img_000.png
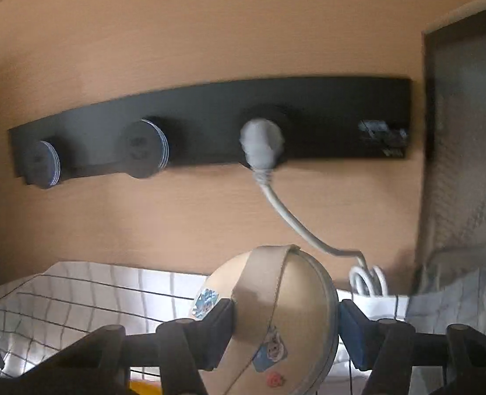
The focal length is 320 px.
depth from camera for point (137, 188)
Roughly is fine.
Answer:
The depth is 36 cm.
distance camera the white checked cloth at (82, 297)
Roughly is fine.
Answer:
41 cm from the camera.
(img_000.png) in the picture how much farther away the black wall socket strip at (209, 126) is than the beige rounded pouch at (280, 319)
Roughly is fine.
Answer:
Roughly 19 cm farther from the camera.
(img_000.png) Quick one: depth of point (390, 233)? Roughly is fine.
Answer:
Close to 32 cm.
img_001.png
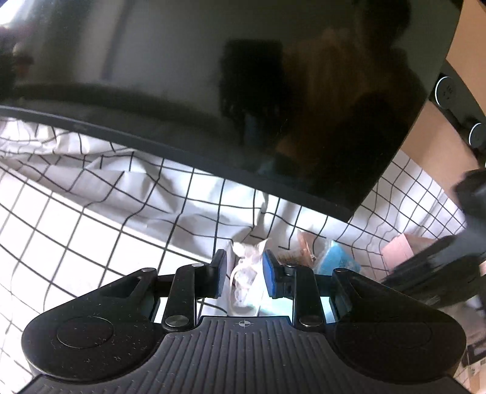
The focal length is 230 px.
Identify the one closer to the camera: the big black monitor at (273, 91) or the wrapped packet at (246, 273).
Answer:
The big black monitor is nearer the lens.
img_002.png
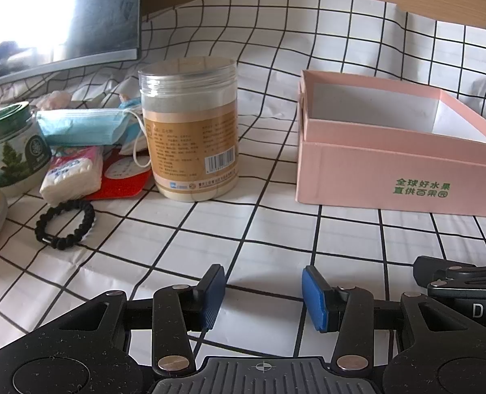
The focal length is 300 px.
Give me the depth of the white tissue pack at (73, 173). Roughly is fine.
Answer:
Around 21 cm.
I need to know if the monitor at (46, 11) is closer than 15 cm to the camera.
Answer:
nope
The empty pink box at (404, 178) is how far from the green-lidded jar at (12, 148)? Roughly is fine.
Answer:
Straight line: 34 cm.
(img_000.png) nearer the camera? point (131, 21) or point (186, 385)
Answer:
That's point (186, 385).
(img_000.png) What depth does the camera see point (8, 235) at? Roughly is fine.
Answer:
About 42 cm from the camera.
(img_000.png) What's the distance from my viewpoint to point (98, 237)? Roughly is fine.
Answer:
It's about 39 cm away.
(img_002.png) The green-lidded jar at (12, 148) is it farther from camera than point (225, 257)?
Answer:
yep
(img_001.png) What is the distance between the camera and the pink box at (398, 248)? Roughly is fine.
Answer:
Estimated at 36 cm.
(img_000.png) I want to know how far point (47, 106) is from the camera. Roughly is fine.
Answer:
Around 35 cm.
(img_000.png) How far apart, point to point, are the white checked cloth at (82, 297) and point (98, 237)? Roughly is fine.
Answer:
10 cm
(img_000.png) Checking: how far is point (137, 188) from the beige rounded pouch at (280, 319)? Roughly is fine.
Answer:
About 28 cm, straight-line.
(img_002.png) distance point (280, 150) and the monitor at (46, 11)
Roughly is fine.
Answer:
44 cm or so.
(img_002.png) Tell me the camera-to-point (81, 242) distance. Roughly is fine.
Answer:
It's roughly 19 cm from the lens.
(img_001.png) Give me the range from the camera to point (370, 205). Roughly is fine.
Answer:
Its depth is about 37 cm.
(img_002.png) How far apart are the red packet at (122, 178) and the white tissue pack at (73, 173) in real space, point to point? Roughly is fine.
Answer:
4 cm or so.
